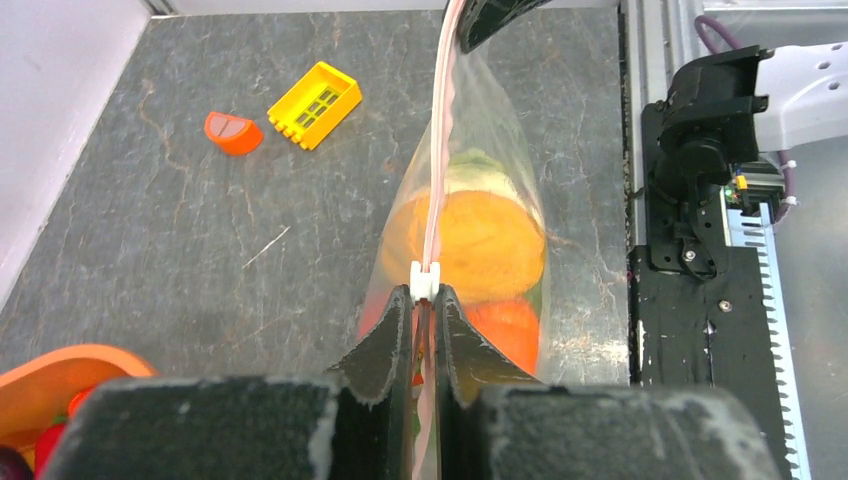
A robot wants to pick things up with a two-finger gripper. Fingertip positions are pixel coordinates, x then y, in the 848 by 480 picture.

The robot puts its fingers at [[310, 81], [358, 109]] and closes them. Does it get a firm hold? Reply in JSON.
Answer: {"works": true}

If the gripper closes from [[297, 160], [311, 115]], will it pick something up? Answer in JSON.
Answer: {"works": true}

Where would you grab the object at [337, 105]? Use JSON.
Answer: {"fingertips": [[323, 96], [346, 72]]}

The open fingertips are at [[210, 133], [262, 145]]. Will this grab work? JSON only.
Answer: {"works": true}

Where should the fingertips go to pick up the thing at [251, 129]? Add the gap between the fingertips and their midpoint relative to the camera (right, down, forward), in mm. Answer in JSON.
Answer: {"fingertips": [[207, 159], [239, 113]], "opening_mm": 75, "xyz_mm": [-267, -136, 555]}

